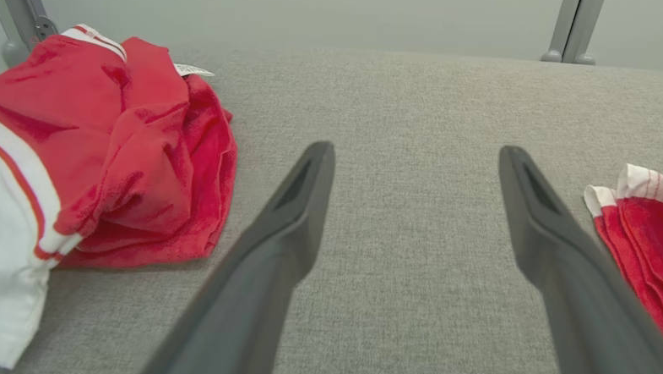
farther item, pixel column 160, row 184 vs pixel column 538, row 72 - Pixel column 538, row 72
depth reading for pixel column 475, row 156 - 27 centimetres
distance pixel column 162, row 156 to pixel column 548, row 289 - 18 centimetres
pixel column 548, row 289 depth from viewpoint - 7 centimetres
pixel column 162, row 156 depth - 21 centimetres
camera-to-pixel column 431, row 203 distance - 24 centimetres
